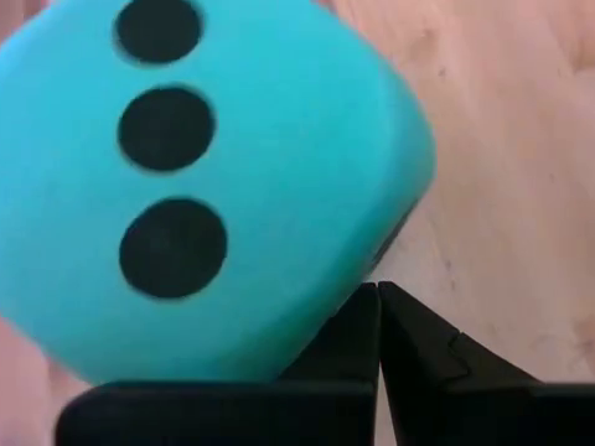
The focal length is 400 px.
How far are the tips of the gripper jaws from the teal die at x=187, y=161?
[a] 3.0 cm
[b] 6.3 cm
[b]
